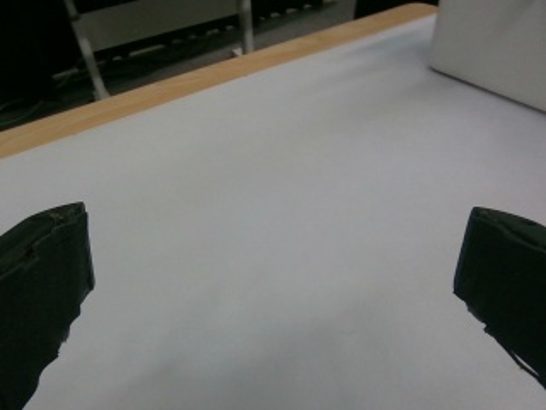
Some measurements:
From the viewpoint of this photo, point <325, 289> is 8.8 inches away.
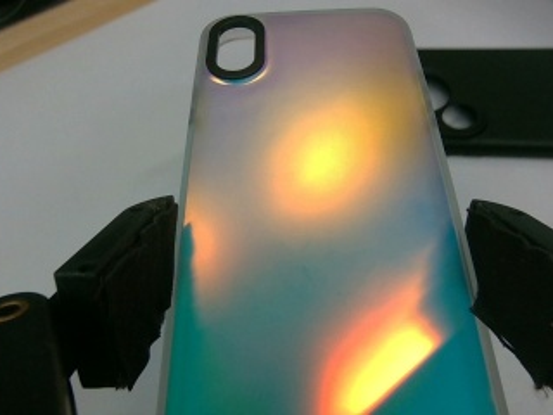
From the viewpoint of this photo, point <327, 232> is 3.4 inches away.
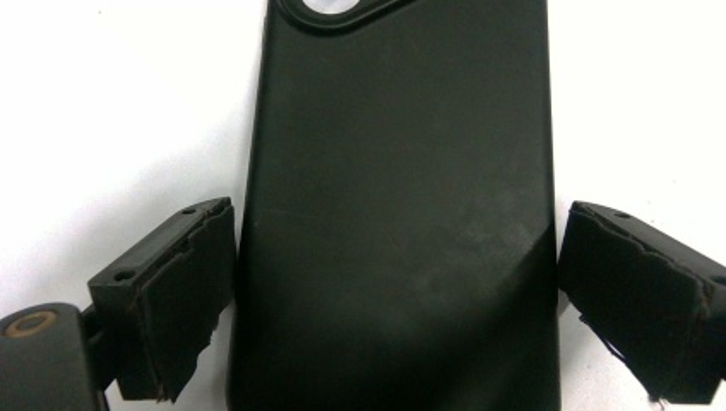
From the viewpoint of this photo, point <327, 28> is 3.6 inches away.
